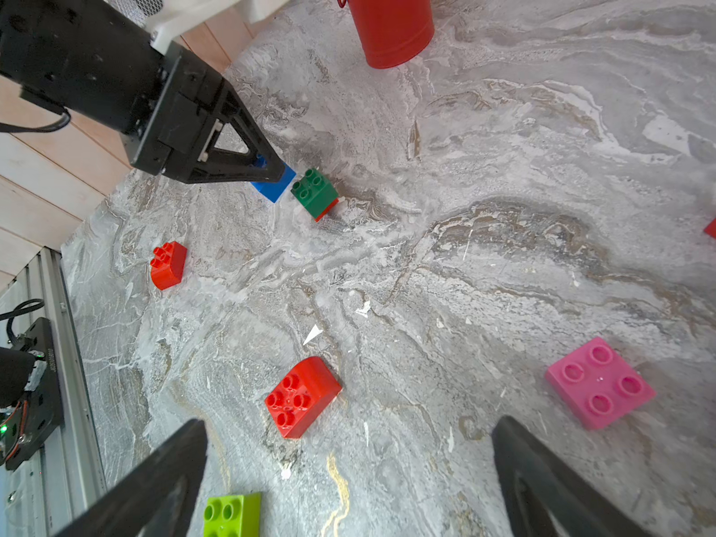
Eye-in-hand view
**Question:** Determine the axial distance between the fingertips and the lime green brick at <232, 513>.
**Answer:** 4.5 centimeters

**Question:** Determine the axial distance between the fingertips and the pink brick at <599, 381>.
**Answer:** 5.2 centimeters

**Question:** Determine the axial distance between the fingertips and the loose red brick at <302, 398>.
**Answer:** 8.7 centimeters

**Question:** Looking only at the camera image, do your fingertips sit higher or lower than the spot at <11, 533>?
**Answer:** Higher

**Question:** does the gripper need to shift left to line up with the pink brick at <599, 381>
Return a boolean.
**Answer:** False

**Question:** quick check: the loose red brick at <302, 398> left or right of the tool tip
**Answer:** Left

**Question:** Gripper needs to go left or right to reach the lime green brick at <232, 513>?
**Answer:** Left

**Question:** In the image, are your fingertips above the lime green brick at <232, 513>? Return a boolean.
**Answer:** True

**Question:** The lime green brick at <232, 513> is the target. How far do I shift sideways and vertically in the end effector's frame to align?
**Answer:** Left 8.0 centimeters and down 13.7 centimeters

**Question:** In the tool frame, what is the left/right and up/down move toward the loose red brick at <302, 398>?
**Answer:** Left 3.6 centimeters and down 8.5 centimeters

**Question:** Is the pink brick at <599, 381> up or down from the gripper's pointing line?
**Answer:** Down

